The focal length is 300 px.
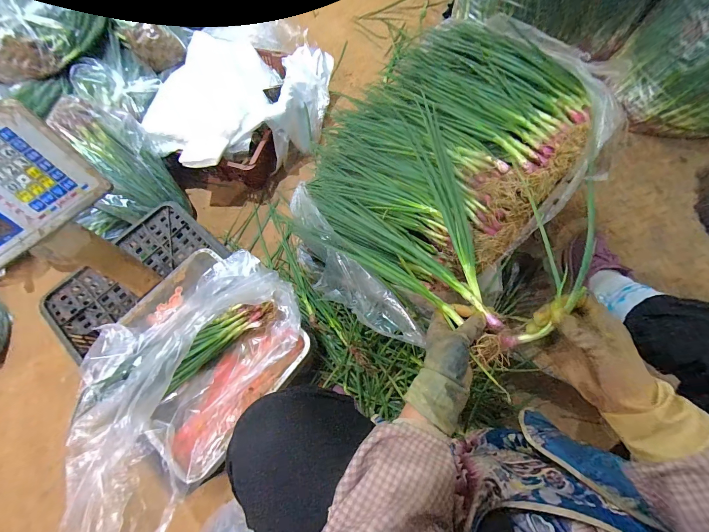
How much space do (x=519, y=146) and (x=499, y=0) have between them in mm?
660

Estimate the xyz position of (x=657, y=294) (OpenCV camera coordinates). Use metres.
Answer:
(0.494, 0.047, 0.487)

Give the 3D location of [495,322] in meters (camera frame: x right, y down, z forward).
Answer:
(0.168, 0.068, 0.356)

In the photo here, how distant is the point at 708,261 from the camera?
2.251 feet

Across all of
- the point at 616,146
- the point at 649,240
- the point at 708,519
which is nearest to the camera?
the point at 708,519

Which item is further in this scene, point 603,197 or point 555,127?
point 603,197

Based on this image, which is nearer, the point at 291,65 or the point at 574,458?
the point at 574,458

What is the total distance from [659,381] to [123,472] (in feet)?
2.266

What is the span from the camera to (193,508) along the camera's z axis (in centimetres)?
67.0

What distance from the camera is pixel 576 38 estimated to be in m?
0.835

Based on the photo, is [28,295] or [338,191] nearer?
[338,191]

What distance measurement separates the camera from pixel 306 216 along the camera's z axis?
57.8 cm

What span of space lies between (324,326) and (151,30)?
3.365 feet

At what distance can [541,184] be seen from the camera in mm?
445

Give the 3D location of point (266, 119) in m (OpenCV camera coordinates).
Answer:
(-0.237, -0.391, 0.798)

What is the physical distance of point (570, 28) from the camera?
79.5cm

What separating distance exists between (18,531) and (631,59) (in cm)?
195.2

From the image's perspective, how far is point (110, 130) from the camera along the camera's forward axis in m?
0.730

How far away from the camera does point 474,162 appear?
470 millimetres

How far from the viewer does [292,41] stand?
97.0 cm

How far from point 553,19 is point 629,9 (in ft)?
0.681

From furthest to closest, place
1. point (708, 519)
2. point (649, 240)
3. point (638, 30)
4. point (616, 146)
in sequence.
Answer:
point (638, 30)
point (649, 240)
point (616, 146)
point (708, 519)

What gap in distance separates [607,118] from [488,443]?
0.565 meters
